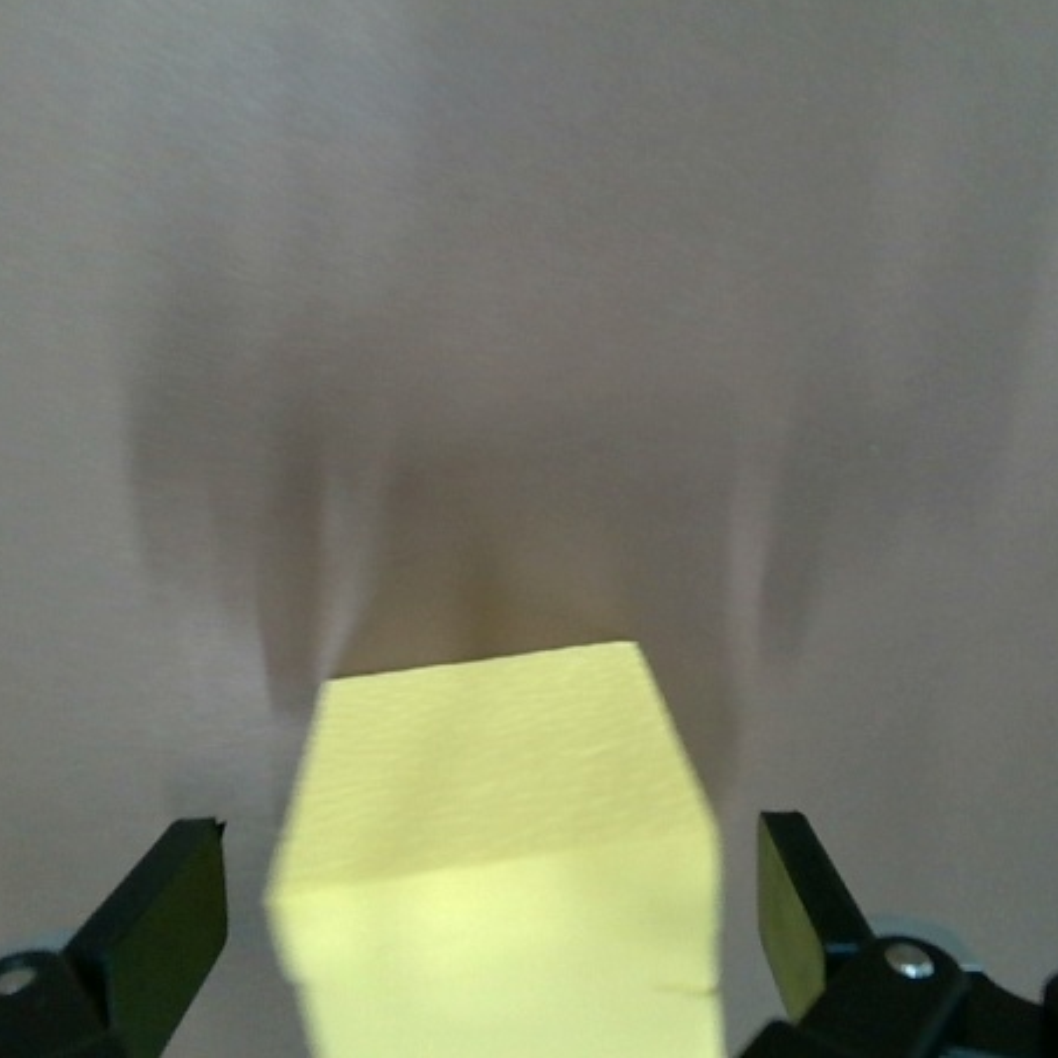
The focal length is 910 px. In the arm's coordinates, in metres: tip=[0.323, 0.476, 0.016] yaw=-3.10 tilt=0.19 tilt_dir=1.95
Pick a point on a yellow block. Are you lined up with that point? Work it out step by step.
Yellow block: pixel (495, 876)
Where the gripper would land: (491, 829)
Offset right in the image ~ 0.001 m
Offset up in the image ~ 0.026 m (as if seen from straight overhead; perspective puts the point's pixel below the landing spot)
Image right, in the arm's axes = (cos(yaw), sin(yaw)) = (cos(-3.10), sin(-3.10)) = (-0.999, -0.042)
Image up, in the arm's axes = (-sin(yaw), cos(yaw)) = (0.042, -0.999)
Move = offset right * image right + offset up * image up = 0.001 * (-0.999, -0.042) + 0.026 * (0.042, -0.999) = (0.000, -0.026) m
Target = tip + move = (0.323, 0.476) + (0.000, -0.026) = (0.323, 0.450) m
Distance to move = sqrt(0.000**2 + (-0.026)**2) = 0.026 m
Lined up (within 0.02 m)? 0.026 >= 0.02, so no
